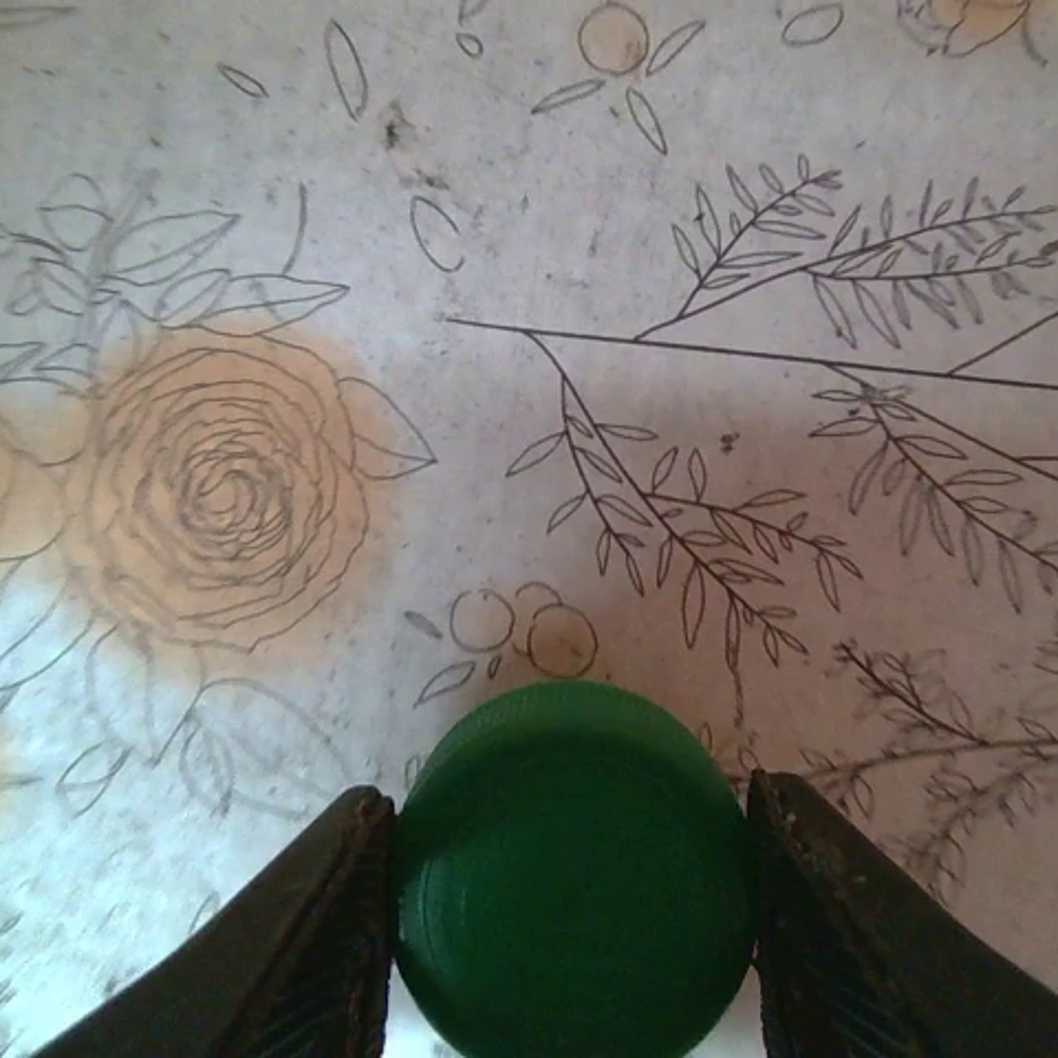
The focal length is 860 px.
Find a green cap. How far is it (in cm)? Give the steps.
Position in the image: (576, 909)
Opposite edges: (395, 869), (750, 869)
Size in the image = 750 − 395 = 355 px
Actual size ≈ 3.6 cm
Distance from the camera = focal length × actual size ÷ size in the image = 860 × 3.6 ÷ 355 = 8.7 cm
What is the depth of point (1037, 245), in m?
0.11
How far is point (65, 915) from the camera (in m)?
0.11
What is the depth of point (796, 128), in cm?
10.9
